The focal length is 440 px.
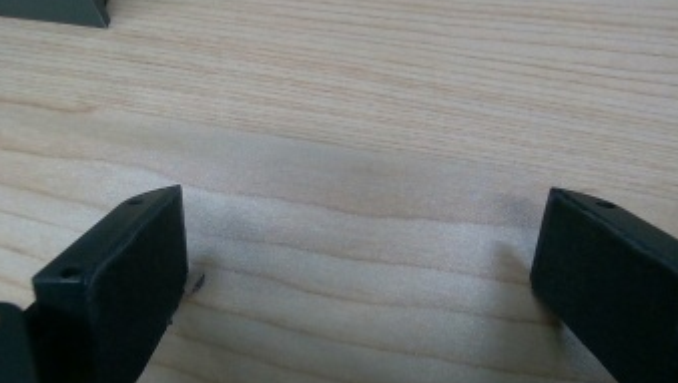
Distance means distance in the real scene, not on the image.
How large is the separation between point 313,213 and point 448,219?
1.33 inches

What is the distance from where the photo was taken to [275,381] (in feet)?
0.30

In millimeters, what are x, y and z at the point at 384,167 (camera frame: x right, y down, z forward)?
(12, -6, 117)

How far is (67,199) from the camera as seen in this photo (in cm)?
10.9

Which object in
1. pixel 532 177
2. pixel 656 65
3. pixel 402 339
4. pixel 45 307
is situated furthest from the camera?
pixel 656 65

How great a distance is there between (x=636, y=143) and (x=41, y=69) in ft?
0.58

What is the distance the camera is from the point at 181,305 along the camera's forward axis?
0.10 m

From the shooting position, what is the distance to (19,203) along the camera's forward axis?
0.11 m

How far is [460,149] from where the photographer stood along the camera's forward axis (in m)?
0.12

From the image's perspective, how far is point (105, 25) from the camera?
0.447 feet

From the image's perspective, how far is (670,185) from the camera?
4.66 inches

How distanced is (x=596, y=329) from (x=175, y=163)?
10.1 cm

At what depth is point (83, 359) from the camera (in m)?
0.06

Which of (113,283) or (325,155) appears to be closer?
(113,283)

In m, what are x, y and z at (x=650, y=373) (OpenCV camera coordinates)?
(0.046, 0.027, 0.067)

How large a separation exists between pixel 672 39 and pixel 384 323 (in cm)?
13.2

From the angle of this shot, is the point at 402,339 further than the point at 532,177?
No

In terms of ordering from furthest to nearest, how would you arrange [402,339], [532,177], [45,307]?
1. [532,177]
2. [402,339]
3. [45,307]

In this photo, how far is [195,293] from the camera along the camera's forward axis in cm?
10.0

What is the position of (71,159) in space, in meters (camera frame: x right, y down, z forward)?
(-0.073, -0.009, 0.114)

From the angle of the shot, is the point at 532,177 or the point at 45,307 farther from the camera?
the point at 532,177

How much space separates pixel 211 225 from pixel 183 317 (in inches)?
0.90

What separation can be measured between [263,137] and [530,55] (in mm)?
87
